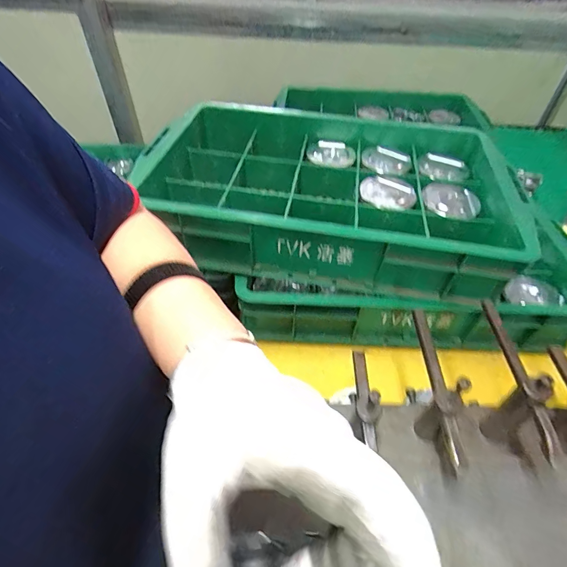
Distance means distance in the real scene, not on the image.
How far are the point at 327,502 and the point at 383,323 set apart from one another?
15.63 inches

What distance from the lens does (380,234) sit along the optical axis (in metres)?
0.414

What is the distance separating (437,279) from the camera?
443 millimetres

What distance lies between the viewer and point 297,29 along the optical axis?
119.1 cm

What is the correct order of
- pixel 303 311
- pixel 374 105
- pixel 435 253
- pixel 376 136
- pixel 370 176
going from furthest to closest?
pixel 374 105, pixel 376 136, pixel 370 176, pixel 303 311, pixel 435 253

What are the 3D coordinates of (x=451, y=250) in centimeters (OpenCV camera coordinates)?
(19.0, -3.8, 40.8)

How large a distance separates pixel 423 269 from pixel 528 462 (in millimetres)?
215

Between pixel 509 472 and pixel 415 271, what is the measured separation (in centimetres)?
22.2

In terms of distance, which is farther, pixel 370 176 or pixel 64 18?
pixel 64 18

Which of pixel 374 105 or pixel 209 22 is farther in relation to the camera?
pixel 209 22

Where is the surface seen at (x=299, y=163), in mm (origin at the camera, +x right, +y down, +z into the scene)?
(26, -195, 590)

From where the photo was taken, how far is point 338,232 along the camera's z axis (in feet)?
1.372

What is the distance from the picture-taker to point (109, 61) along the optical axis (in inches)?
44.64

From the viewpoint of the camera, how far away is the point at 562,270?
1.795 ft

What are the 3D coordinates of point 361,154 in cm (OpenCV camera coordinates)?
(13.4, -22.2, 62.4)

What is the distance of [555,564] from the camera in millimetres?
256

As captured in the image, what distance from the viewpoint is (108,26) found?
3.587 feet

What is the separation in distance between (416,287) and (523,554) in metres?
0.282

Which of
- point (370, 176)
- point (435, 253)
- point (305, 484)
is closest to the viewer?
point (305, 484)

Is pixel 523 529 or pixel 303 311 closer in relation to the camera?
pixel 523 529

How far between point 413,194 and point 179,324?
1.394 ft

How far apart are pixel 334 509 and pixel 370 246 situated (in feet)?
1.049

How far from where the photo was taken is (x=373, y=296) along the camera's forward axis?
47.6 centimetres
